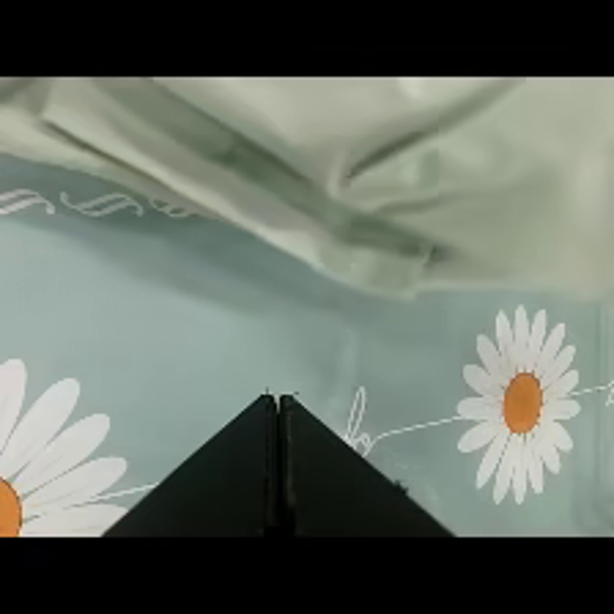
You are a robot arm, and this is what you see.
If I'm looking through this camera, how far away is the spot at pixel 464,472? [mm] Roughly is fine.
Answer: 378 millimeters.
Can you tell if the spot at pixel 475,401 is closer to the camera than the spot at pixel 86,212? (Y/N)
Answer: N.
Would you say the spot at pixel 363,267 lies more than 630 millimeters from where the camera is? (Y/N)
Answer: N.
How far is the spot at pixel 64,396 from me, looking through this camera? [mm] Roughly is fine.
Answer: 247 millimeters.
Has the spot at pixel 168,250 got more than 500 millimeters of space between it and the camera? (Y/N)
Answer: N.
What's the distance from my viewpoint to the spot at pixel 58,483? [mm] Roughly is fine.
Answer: 247 millimeters.
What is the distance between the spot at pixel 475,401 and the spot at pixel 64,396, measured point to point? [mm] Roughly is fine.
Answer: 235 millimeters.
